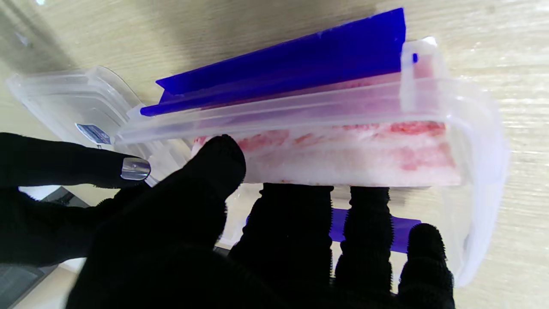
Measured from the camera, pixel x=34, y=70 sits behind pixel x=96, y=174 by 8.8 centimetres.
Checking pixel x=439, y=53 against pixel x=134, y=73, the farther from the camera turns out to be pixel x=134, y=73.
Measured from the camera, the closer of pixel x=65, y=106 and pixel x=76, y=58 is pixel x=76, y=58.
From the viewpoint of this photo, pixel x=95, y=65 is 19.6 centimetres away.
